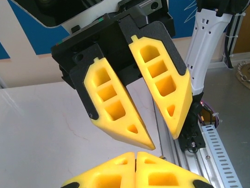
### Compute the depth of the aluminium rail at (217,145) in camera coordinates.
[A] 77.7 centimetres
[B] 50.2 centimetres
[C] 32.4 centimetres
[D] 120.3 centimetres
B

### The spot at (75,108) or the spot at (12,177): which one is nearer the camera?
[A] the spot at (12,177)
[B] the spot at (75,108)
A

### How much further away from here is the spot at (138,149) than the spot at (67,10)?
[A] 155.6 centimetres
[B] 22.4 centimetres
[C] 42.8 centimetres
[D] 81.6 centimetres
C

### The spot at (204,102) further away than the spot at (85,2)?
[A] Yes
[B] No
A

### distance the spot at (85,2) and the aluminium rail at (217,145)
[A] 52.5 centimetres
[B] 76.6 centimetres
A

### how far is the spot at (204,102) from the spot at (12,177) in real life
[A] 62.2 centimetres
[B] 121.4 centimetres
A

### Is the spot at (212,156) more than 24 centimetres from where the picture was taken?
[A] Yes
[B] No
A

### dist the spot at (75,108) to the spot at (67,10)?
[A] 151.8 centimetres
[B] 61.5 centimetres
[C] 96.6 centimetres
B

